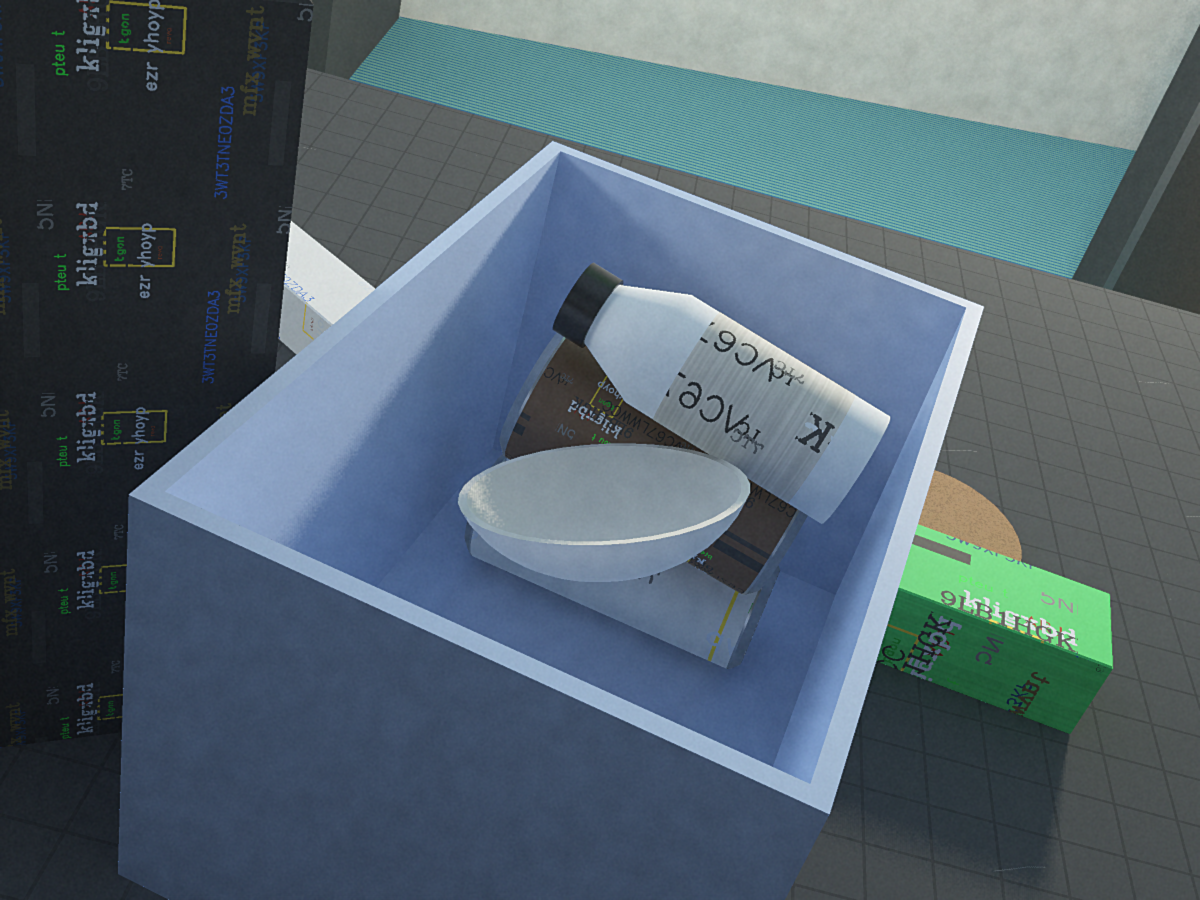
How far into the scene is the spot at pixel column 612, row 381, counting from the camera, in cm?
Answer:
51.0 centimetres
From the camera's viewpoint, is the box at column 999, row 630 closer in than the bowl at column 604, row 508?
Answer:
No
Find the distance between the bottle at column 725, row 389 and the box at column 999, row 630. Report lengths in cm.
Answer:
20.5 centimetres
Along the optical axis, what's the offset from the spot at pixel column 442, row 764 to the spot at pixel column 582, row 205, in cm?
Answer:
23.2 centimetres
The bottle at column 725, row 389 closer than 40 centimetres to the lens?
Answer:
No
